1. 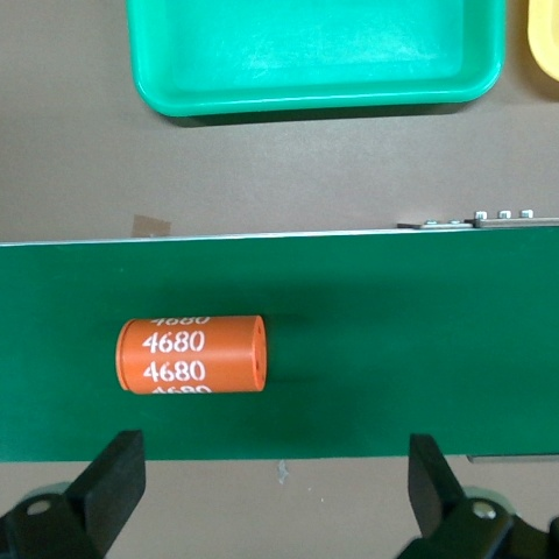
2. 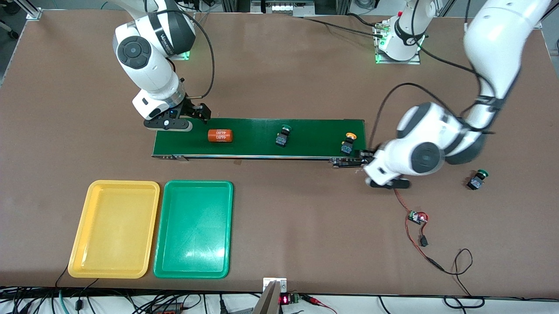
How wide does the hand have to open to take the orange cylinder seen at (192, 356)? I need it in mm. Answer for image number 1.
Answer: Something like 40 mm.
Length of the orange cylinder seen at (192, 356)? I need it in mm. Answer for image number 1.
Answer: I make the orange cylinder seen at (192, 356) about 81 mm.
